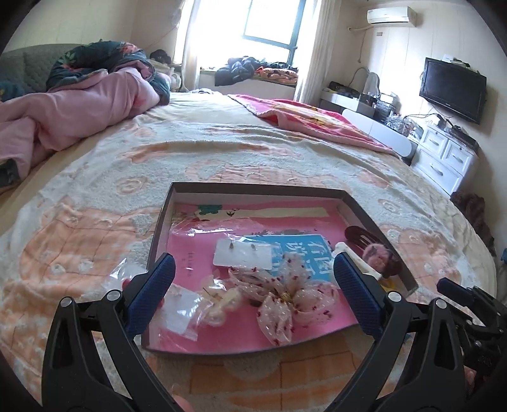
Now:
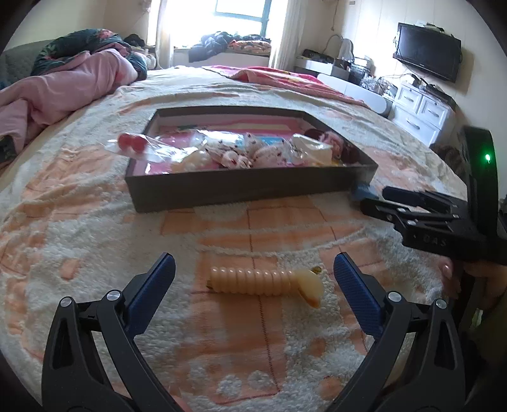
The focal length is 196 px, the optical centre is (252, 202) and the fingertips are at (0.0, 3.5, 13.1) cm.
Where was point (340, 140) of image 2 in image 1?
[386, 256]
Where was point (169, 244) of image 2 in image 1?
[200, 402]
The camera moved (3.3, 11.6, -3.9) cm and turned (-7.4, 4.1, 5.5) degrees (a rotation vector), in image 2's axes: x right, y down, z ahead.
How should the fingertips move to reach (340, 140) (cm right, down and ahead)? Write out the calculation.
Match in image 1: (386, 256)
Lens distortion: too large to triangulate
Depth ~ 25.7 cm
Right of the camera ~ 12.9 cm
Down from the camera ~ -9.1 cm
Offset = (right, down, depth) - fingertips = (12.9, -9.1, 25.7) - (0.0, 3.5, 13.1) = (12.9, -12.6, 12.6) cm
Would closing now pinch that exact spot? no
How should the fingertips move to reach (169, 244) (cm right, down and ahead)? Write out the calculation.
Match in image 1: (200, 402)
Lens distortion: too large to triangulate
Depth ~ 14.1 cm
Right of the camera ~ -6.5 cm
Down from the camera ~ 3.4 cm
Offset = (right, down, depth) - fingertips = (-6.5, 3.4, 14.1) - (0.0, 3.5, 13.1) = (-6.5, -0.1, 1.0) cm
Would closing now pinch that exact spot? no
